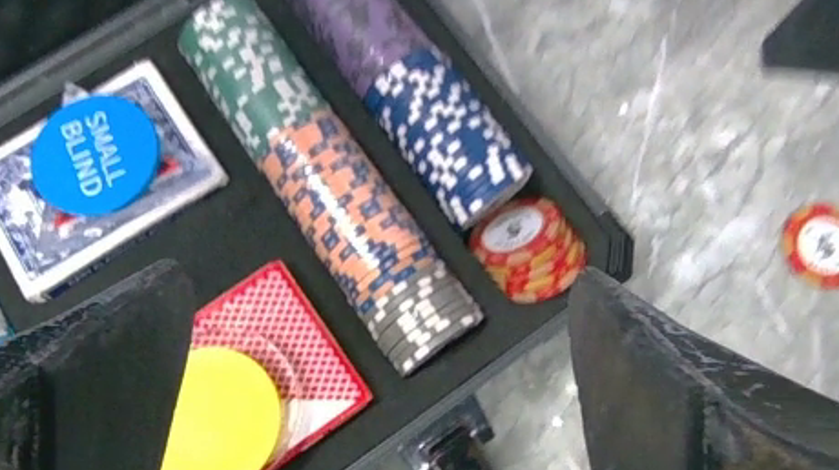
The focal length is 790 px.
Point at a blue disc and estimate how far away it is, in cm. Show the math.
Position in the image: (97, 143)
Endpoints: (31, 155), (159, 155)
Apparent size = 159 - 31 = 128 px
Real size ~ 5.0 cm
Distance = focal length * real size / apparent size = 790 * 5.0 / 128 = 30.9 cm
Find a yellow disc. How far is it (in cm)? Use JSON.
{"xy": [227, 425], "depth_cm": 27.4}
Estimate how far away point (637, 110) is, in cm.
39.0
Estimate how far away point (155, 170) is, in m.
0.307
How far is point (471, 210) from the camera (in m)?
0.309
